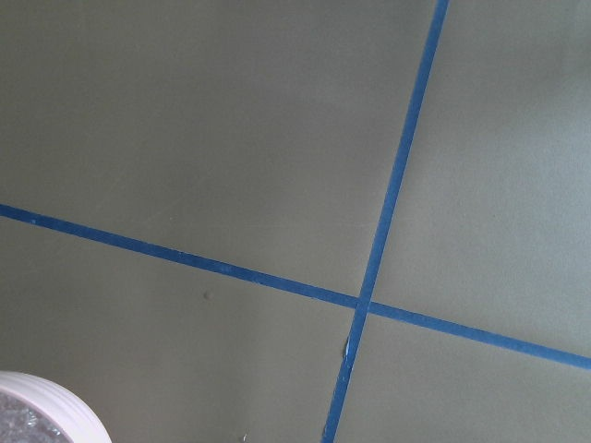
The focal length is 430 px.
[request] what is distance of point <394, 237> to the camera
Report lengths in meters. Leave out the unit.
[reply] 0.37
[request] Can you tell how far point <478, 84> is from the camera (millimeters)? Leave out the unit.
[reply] 374
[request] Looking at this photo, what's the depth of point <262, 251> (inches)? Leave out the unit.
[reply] 14
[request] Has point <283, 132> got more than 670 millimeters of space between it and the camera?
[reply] No.
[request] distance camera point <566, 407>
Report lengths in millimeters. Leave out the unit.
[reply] 367
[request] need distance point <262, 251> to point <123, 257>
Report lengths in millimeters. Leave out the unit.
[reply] 119
